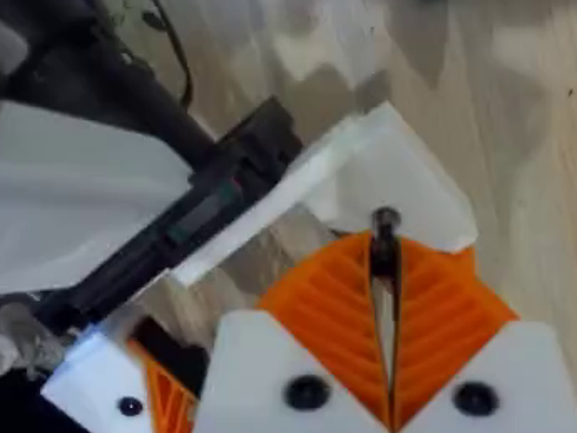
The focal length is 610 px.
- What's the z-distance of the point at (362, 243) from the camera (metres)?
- The point at (362, 243) is at a depth of 0.187 metres.
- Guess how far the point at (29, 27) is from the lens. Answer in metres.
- The point at (29, 27) lies at roughly 0.199 metres from the camera.
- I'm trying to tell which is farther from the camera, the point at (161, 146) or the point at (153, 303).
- Of the point at (161, 146) and the point at (153, 303), the more distant from the viewpoint is the point at (153, 303).
